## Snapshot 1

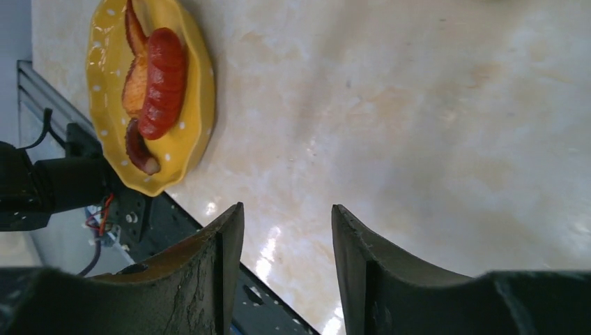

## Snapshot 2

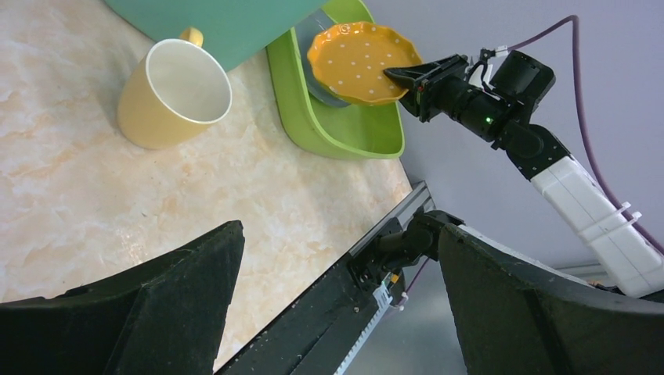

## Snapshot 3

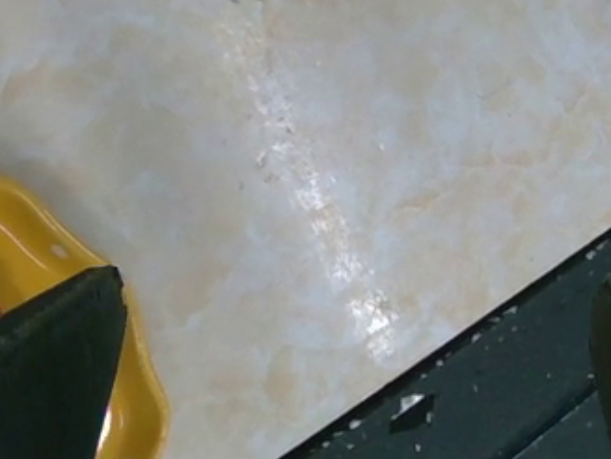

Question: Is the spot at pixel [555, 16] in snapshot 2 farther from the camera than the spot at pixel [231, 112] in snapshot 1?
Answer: Yes.

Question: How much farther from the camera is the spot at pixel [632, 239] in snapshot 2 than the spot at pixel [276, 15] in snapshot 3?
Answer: 6.9 centimeters.

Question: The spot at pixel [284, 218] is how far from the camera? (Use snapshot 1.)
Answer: About 23.4 centimeters.

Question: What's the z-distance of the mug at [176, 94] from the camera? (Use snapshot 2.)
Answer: About 35.5 centimeters.

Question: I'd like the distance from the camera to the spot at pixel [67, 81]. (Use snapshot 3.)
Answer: About 29.9 centimeters.

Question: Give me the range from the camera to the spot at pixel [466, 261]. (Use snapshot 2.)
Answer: About 11.4 centimeters.

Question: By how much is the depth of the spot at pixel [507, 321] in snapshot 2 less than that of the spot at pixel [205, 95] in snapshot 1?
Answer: 15.2 centimeters.

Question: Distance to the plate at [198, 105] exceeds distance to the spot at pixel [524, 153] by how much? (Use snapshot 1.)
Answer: About 9.2 centimeters.

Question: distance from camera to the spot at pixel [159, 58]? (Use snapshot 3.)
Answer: About 31.1 centimeters.

